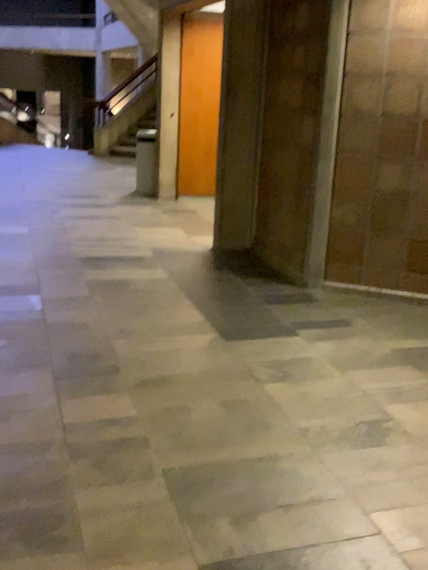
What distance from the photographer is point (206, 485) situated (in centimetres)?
242

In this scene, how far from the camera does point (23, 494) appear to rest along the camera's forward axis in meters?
2.32

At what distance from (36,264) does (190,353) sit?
75.7 inches

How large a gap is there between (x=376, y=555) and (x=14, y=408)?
5.15 ft

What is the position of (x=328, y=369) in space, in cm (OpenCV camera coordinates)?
(57, 42, 344)

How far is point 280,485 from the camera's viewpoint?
2.44 meters

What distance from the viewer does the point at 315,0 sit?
4.45 m

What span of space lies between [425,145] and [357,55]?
72 centimetres

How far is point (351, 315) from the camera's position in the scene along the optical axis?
4.26m

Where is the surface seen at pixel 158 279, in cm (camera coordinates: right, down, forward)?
(-39, -4, 478)

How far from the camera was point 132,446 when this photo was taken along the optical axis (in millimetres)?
2640

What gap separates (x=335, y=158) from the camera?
176 inches

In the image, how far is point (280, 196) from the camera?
495 centimetres

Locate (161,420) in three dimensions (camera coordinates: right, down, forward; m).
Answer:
(-0.21, 0.56, 2.85)

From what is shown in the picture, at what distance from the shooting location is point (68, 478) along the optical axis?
2415 millimetres

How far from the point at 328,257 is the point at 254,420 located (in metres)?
2.02

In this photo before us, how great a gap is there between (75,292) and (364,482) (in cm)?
249
